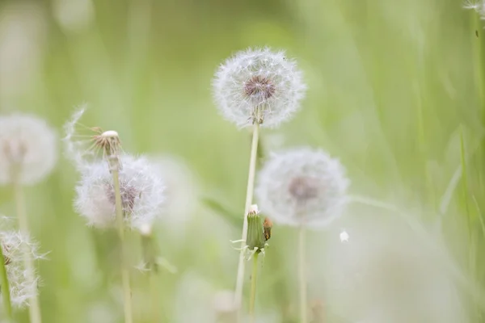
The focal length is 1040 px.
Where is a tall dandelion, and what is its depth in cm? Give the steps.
Position in the image: (256, 108)
Edges: (237, 304), (266, 48)
Span in the image = √((266 − 237)² + (304 − 48)²) = 258 px
True span ≈ 13.1 cm
Distance from the camera = focal length × true span ÷ span in the image = 1040 × 13.1 ÷ 258 = 52.8 cm
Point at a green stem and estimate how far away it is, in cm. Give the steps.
Position in the image: (246, 211)
Edges: (238, 317), (257, 122)
Span in the image = √((257 − 238)² + (317 − 122)²) = 196 px
True span ≈ 9.1 cm
Distance from the camera = focal length × true span ÷ span in the image = 1040 × 9.1 ÷ 196 = 48.3 cm
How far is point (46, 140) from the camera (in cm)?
61.8
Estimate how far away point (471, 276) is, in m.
0.54
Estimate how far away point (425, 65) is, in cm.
69.3
